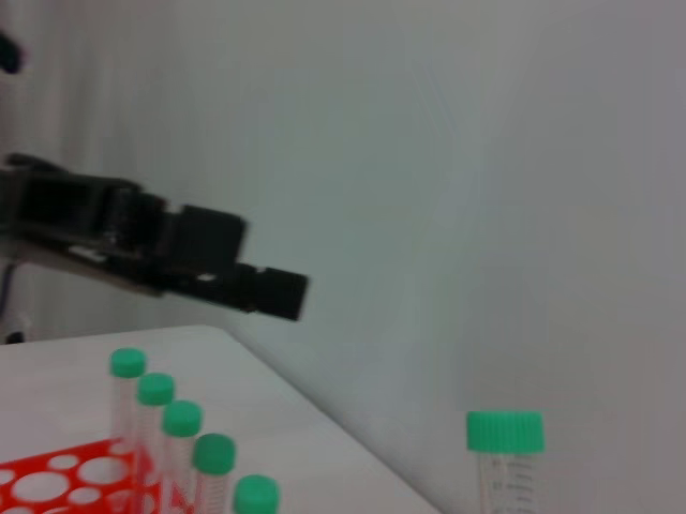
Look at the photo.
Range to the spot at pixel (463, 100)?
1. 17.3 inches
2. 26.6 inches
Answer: 1
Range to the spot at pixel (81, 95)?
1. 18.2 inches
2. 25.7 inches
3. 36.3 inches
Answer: 3
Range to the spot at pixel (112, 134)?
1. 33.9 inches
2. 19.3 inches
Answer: 1
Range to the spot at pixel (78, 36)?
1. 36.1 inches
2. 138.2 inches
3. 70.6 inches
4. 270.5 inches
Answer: 1
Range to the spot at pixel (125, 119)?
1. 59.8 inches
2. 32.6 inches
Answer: 2
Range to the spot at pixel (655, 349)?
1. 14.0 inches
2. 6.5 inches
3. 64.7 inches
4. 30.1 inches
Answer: 1
